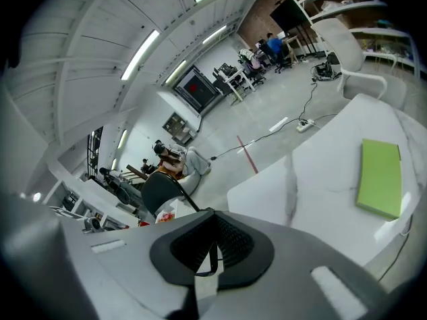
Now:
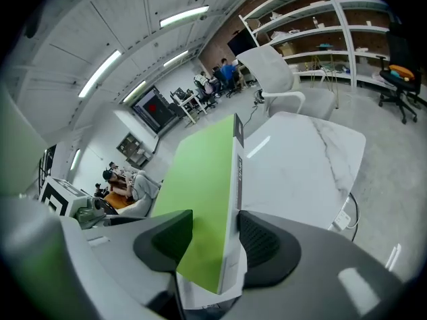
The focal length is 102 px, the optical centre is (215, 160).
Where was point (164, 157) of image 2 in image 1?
[208, 136]
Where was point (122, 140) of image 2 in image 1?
[167, 120]
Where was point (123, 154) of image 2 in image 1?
[169, 132]
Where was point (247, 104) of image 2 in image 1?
[303, 80]
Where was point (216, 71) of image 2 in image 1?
[263, 45]
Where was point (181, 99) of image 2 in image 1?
[227, 75]
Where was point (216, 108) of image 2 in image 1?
[264, 84]
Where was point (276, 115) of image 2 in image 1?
[357, 97]
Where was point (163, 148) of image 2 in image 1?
[207, 127]
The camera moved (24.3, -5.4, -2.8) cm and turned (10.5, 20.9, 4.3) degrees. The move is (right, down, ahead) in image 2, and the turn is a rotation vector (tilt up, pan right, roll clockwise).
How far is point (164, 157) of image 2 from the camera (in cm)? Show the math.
Match in image 1: (208, 136)
Lens distortion: small
Corrected for the turn = (208, 136) rotated by (-10.5, -20.9, -4.3) degrees = (167, 156)
Shift in x = 167 - 164 = 3 px, too small to triangulate
Depth by eye ~ 260.3 cm
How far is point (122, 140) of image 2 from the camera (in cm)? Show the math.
Match in image 1: (167, 120)
Lens distortion: too large to triangulate
Depth by eye ~ 302.2 cm
